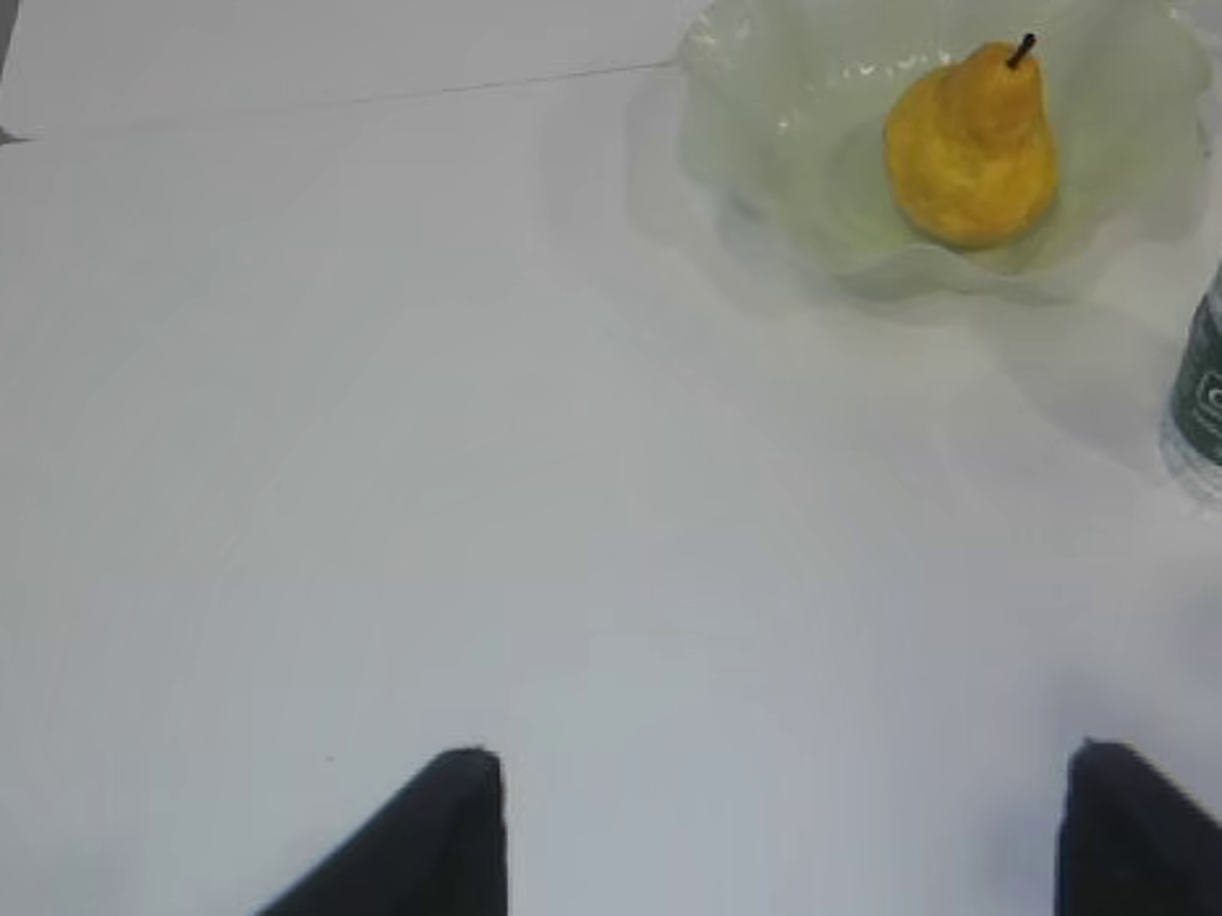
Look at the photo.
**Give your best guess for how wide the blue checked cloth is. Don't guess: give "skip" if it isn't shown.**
skip

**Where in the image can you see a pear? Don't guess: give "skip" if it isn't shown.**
(972, 145)

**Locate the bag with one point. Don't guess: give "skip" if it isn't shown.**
skip

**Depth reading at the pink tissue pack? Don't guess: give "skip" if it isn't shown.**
skip

